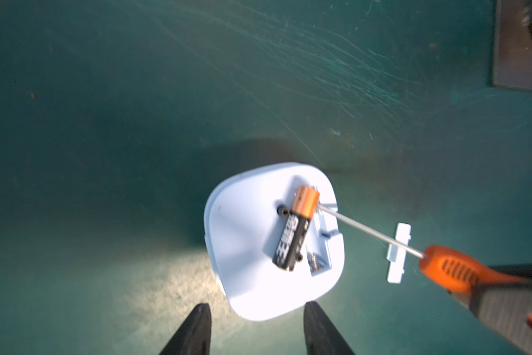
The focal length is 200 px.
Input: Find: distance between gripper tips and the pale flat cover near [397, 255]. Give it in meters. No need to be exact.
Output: 0.18 meters
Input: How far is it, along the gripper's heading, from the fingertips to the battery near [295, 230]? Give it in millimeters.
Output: 34 millimeters
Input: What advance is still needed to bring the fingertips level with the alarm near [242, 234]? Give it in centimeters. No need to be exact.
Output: 4 centimeters
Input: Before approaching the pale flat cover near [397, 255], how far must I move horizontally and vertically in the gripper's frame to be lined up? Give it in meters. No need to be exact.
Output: right 0.14 meters; down 0.06 meters
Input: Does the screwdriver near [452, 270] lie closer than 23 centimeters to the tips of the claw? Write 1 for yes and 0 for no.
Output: 1
